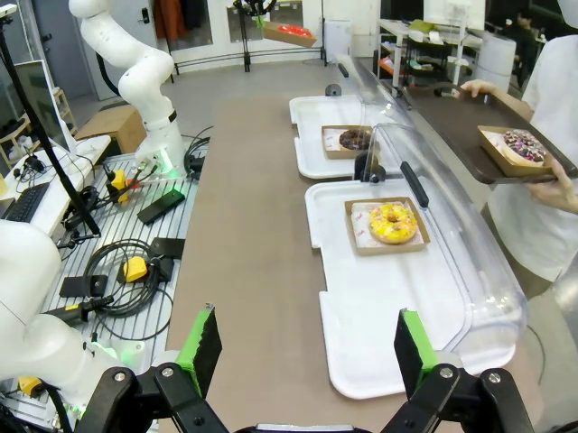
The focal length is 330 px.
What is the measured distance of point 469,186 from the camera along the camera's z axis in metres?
2.086

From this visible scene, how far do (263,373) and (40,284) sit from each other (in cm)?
34.8

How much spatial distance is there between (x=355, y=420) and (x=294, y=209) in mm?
441

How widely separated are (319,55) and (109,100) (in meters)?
2.964

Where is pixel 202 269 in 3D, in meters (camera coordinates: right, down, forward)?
(-0.164, 0.083, 0.600)

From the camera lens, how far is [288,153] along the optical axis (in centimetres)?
85.8

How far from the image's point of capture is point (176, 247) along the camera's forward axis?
82.0 cm

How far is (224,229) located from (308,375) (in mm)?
348

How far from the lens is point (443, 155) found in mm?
2381

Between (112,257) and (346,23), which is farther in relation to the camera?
(346,23)

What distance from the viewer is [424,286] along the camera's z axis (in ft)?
1.744

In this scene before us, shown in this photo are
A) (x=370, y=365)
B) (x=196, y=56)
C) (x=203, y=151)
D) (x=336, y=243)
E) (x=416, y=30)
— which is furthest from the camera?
(x=196, y=56)

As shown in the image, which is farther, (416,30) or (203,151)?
(416,30)

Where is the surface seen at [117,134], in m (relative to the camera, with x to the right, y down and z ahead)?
(-1.402, -0.738, 2.353)

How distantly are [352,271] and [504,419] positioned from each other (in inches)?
19.96

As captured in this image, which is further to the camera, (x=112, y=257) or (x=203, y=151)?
(x=203, y=151)

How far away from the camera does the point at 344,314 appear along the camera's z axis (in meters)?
0.507

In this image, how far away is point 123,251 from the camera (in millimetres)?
824

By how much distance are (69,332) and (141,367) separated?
0.220m

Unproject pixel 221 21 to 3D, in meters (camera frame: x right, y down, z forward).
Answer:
(-0.883, -2.651, 3.620)

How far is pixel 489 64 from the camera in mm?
2464

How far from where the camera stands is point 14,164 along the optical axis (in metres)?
2.220

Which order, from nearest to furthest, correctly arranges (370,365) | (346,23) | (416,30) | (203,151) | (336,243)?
1. (370,365)
2. (336,243)
3. (203,151)
4. (416,30)
5. (346,23)
